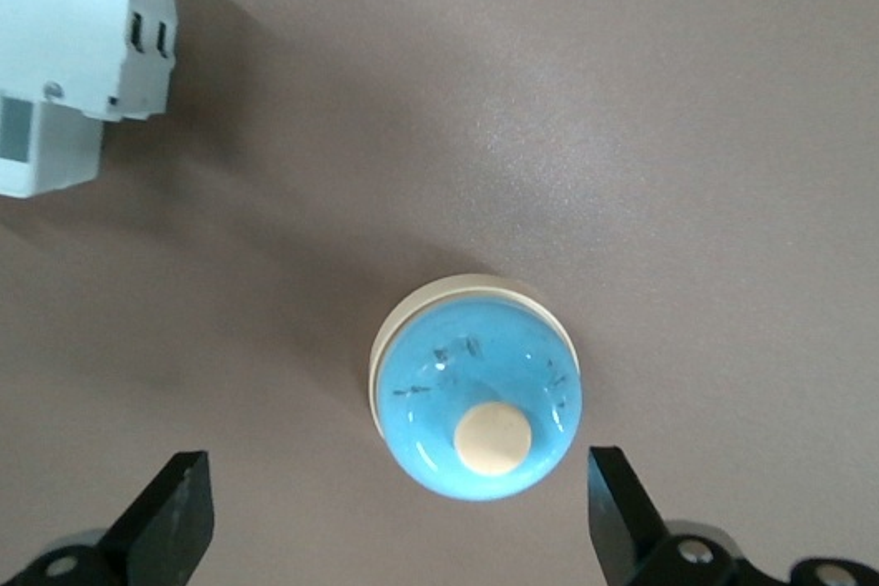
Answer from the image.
(1) my fingertips and the blue bell at column 480, row 389, less than 50 millimetres apart?
[1] No
[2] Yes
Solution: 2
